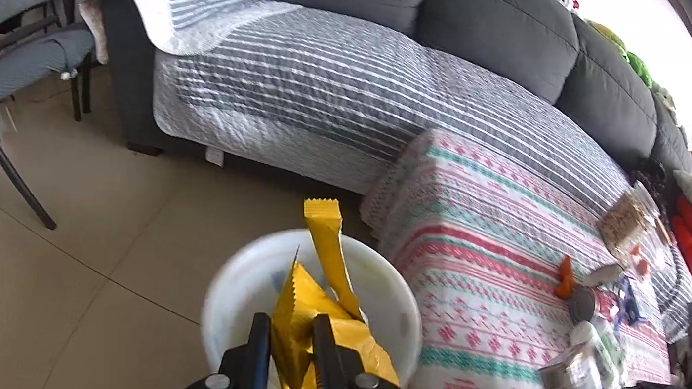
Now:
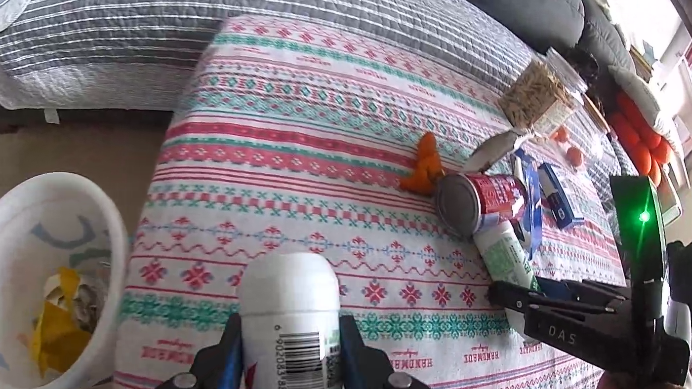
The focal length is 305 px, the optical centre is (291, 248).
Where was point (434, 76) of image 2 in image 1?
[561, 204]
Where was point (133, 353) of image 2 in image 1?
[439, 386]
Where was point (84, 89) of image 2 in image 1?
[264, 143]
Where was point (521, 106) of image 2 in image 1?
[613, 229]
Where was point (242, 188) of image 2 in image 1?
[486, 284]
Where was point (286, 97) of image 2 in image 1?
[492, 218]
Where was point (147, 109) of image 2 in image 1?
[321, 180]
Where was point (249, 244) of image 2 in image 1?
[495, 321]
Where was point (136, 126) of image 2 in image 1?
[293, 190]
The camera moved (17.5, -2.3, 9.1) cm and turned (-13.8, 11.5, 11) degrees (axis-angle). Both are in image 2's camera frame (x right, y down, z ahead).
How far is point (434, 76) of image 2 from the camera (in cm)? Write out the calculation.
Match in image 1: (561, 204)
Lens distortion: too large to triangulate
Depth ≈ 34.0 cm
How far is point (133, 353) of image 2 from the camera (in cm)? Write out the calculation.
Match in image 1: (439, 386)
Lens distortion: too large to triangulate
Depth ≈ 14.8 cm
